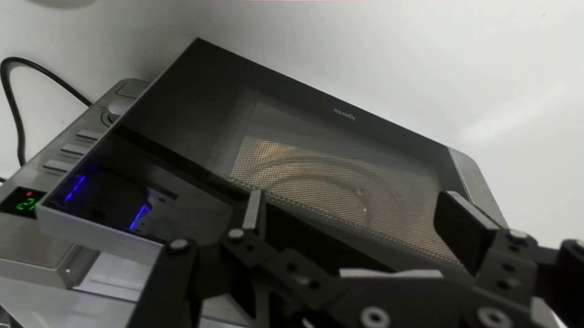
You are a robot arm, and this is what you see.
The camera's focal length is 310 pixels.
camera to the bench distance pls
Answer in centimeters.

Can't see any bench

If you stretched a string from the spot at (x=503, y=105) straight to the display at (x=23, y=203), how long would it be? Answer in centimeters.

~47.3 centimeters

